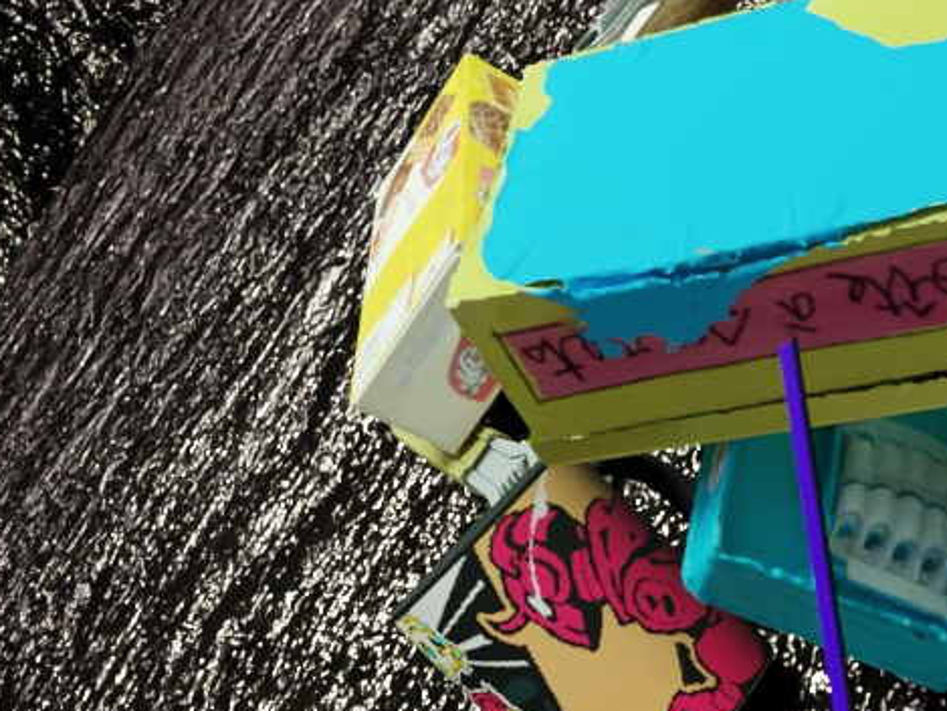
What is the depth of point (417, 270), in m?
0.956
